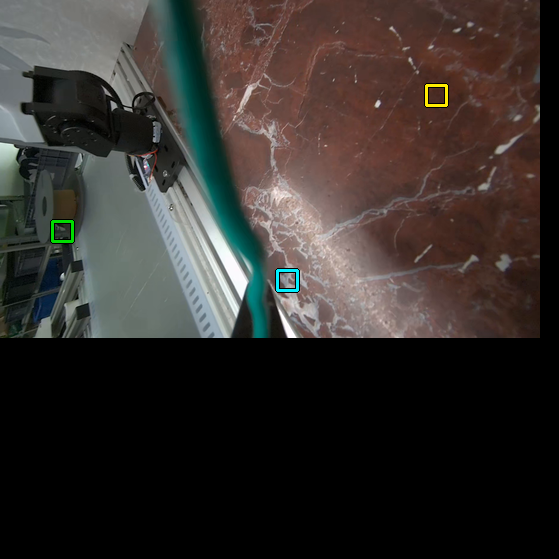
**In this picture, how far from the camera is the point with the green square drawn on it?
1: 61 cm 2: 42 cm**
1

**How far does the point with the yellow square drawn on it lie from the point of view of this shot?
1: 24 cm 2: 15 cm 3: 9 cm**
2

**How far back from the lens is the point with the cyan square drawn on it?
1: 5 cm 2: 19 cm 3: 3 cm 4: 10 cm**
2

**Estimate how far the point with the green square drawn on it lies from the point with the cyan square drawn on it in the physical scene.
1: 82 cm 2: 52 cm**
1

